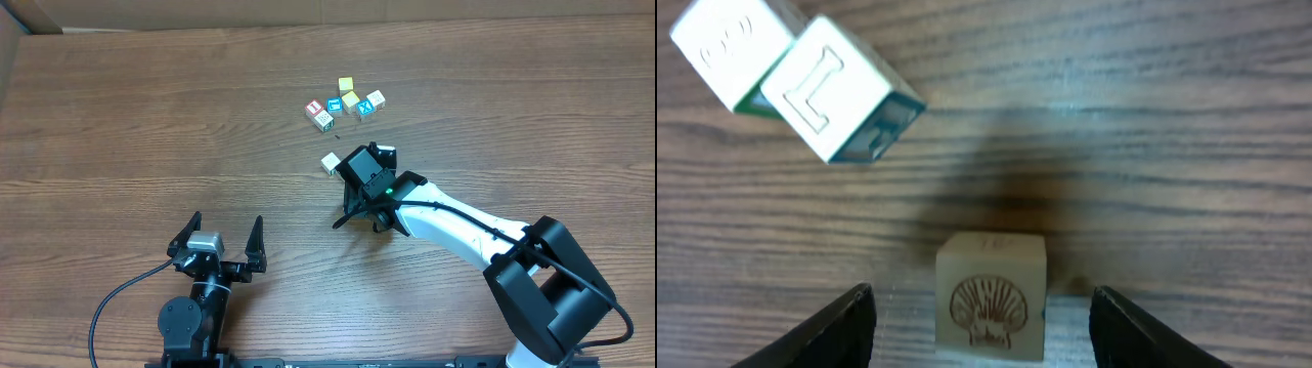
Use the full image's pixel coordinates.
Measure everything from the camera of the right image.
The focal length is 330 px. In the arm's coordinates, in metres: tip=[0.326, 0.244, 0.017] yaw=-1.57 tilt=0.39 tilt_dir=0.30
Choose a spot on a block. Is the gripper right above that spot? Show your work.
Block: pixel (992, 292)
Spot straight below the gripper: (981, 304)
Offset right in the image ≈ 0.004 m
Offset up in the image ≈ 0.007 m
Image right, in the arm's axes = (cos(yaw), sin(yaw)) = (cos(-1.57), sin(-1.57)) = (0.001, -1.000)
Image up, in the arm's axes = (-sin(yaw), cos(yaw)) = (1.000, 0.001)
Move = offset right × image right + offset up × image up = 0.004 × (0.001, -1.000) + 0.007 × (1.000, 0.001) = (0.007, -0.004) m
Goal = tip + move = (0.326, 0.244) + (0.007, -0.004) = (0.333, 0.240) m
Length of the move = √(0.007² + (-0.004)²) = 0.008 m
Lined up (within 0.02 m)? 0.008 < 0.02, so yes
